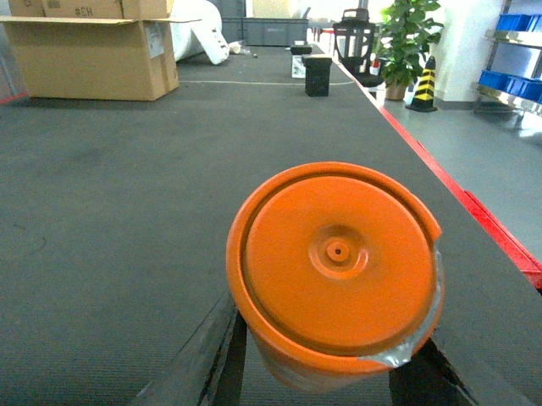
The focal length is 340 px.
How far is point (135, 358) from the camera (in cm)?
33.2
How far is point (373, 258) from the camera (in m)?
0.067
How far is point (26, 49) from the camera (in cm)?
110.7
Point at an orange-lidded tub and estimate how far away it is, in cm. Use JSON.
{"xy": [335, 277], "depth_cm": 6.6}
